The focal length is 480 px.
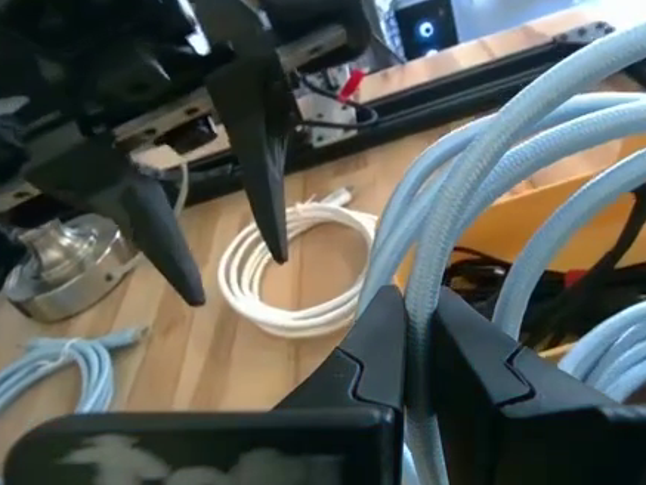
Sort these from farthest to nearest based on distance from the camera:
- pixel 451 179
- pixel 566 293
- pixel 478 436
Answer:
pixel 566 293 → pixel 451 179 → pixel 478 436

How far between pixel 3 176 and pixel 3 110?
0.03 meters

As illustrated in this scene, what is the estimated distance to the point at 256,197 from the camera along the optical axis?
18.9cm

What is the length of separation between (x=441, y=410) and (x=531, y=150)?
0.05 m

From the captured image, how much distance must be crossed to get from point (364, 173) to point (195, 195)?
0.653ft

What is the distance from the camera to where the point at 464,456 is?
0.08m

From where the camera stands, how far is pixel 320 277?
0.40 m

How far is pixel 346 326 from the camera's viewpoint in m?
0.35

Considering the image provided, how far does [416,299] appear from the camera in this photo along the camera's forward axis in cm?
9.3

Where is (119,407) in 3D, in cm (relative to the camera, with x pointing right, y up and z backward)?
(-15.2, -12.5, -38.5)

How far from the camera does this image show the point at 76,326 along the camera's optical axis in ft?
1.58

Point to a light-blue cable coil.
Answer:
(614, 124)

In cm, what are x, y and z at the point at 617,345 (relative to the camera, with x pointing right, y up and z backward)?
(11.4, -4.0, -17.6)

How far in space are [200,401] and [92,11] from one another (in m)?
0.27

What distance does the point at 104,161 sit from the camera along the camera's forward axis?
195 mm

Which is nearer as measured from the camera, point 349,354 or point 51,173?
point 349,354

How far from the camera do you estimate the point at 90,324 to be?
475 millimetres
